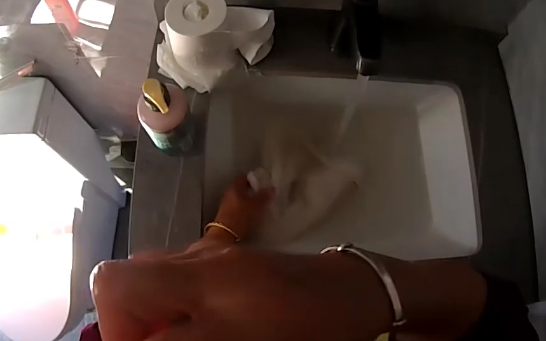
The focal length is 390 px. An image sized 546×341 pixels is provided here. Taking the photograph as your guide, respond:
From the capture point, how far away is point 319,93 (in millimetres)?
689

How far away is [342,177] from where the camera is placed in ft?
2.12

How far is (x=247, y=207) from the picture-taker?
548mm

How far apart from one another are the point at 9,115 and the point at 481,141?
0.93m

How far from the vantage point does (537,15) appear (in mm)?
478

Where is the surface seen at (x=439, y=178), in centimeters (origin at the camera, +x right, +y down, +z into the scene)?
(28.3, 1.8, 63.0)

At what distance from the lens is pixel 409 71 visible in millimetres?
609

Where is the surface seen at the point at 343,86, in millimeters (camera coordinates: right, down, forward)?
(126, -152, 692)

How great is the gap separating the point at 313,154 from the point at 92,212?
0.75 metres

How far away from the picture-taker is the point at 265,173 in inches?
23.17

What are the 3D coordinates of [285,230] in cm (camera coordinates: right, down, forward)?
(1.8, 8.8, 57.1)

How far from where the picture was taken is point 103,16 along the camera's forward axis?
3.676 feet

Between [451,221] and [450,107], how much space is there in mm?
219

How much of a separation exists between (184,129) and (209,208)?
0.383 feet

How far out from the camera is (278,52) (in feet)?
1.92

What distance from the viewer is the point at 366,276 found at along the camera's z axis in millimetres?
181
